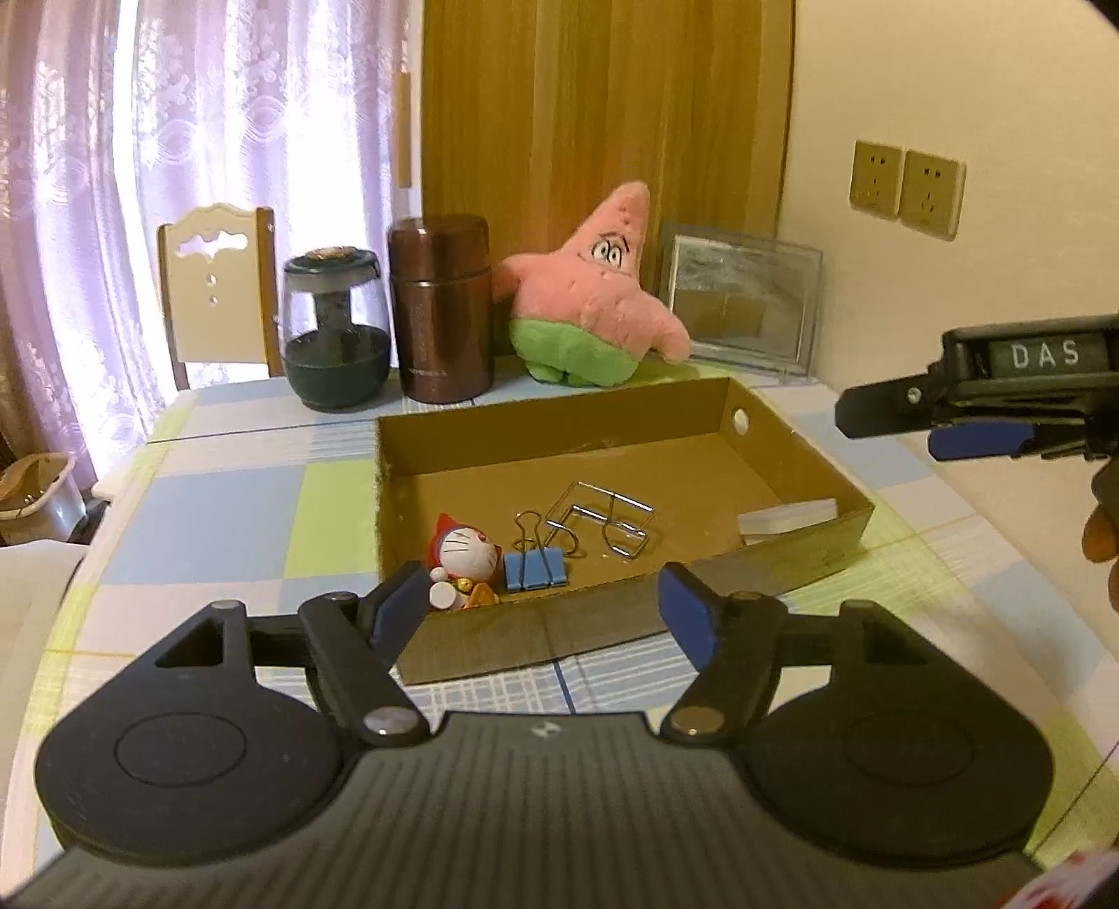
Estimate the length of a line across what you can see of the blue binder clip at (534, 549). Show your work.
Real size ≈ 3.6 cm
Opposite edges: (505, 553), (558, 547)
Apparent size = √((558 − 505)² + (553 − 547)²) = 53 px
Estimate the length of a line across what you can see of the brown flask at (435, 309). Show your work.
Real size ≈ 10.5 cm
Opposite edges: (392, 313), (490, 306)
Apparent size = √((490 − 392)² + (313 − 306)²) = 98 px
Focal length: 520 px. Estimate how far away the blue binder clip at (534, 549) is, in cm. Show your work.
Distance from the camera = focal length × real size / apparent size = 520 × 3.6 / 53 = 35.3 cm
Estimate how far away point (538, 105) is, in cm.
50.9
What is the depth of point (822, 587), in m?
0.342
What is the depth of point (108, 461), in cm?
131.1
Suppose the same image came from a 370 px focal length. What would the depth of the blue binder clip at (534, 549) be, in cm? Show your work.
Distance from the camera = focal length × real size / apparent size = 370 × 3.6 / 53 = 25.1 cm
